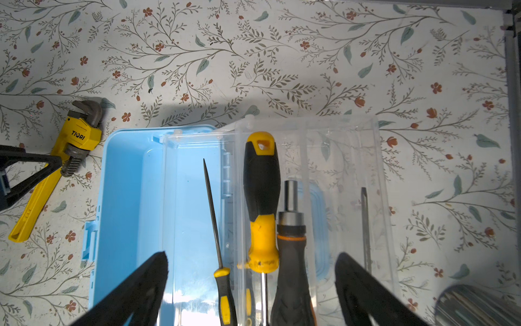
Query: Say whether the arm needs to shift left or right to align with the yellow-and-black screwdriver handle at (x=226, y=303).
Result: Left, as far as I can tell.
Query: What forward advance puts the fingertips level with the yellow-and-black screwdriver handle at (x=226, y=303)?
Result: That'd be 0.04 m.
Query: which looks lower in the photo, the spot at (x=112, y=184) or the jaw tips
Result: In the photo, the jaw tips appear lower than the spot at (x=112, y=184).
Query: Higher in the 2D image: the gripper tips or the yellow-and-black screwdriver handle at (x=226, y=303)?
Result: In the 2D image, the gripper tips appear higher than the yellow-and-black screwdriver handle at (x=226, y=303).
